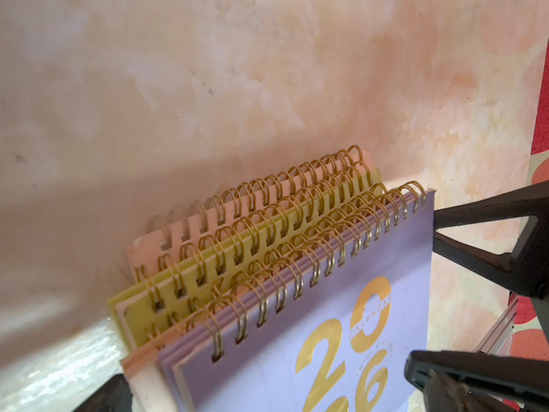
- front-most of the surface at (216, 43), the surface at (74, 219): the surface at (74, 219)
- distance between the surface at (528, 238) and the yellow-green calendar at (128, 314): 7.5 inches
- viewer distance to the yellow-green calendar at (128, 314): 3.6 inches
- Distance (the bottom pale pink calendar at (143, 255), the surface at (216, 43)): 3.5 inches
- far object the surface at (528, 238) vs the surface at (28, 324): the surface at (528, 238)
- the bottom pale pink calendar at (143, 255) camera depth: 4.2 inches
